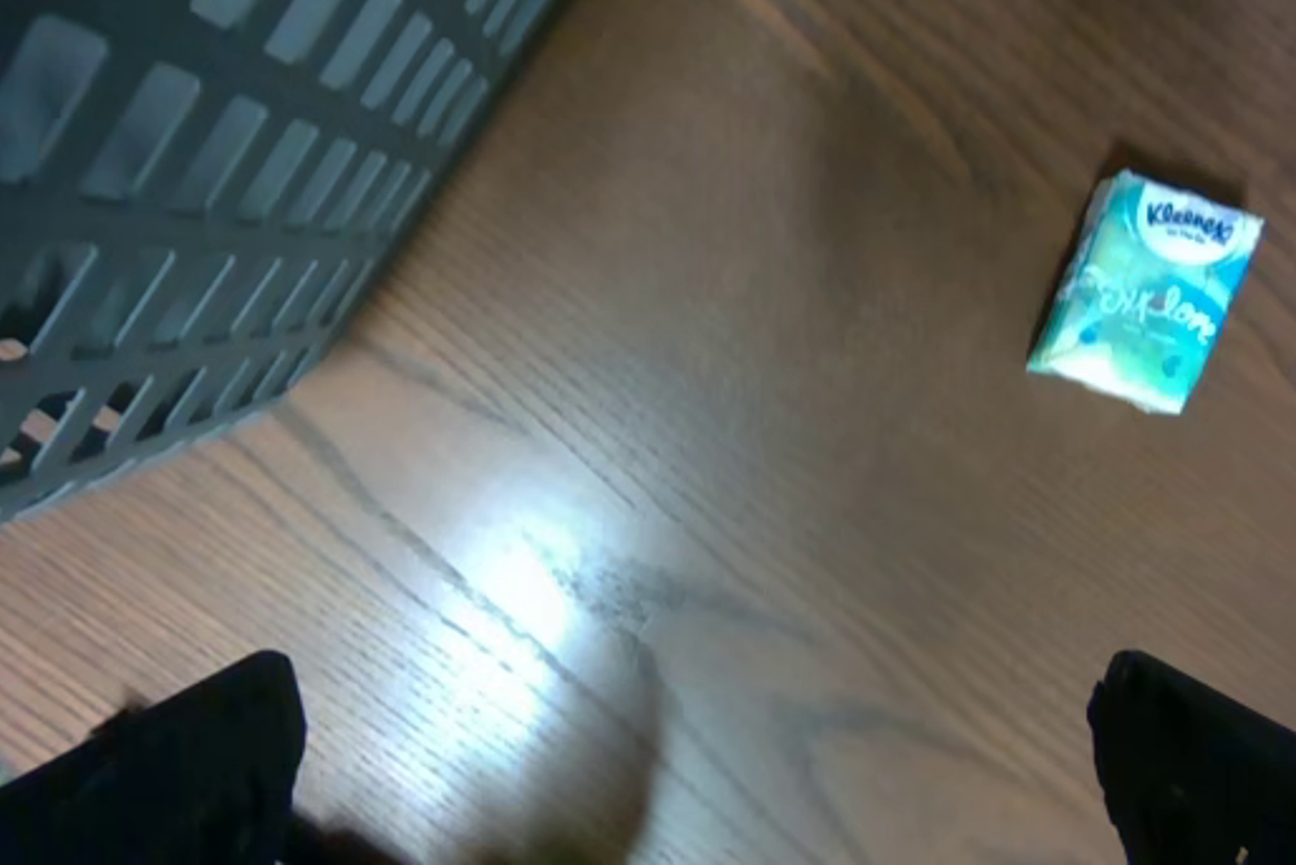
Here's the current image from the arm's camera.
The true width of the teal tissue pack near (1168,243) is 5.4 cm.
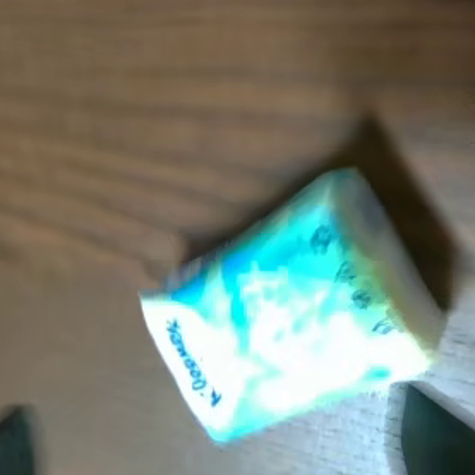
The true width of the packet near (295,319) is 4.8 cm.
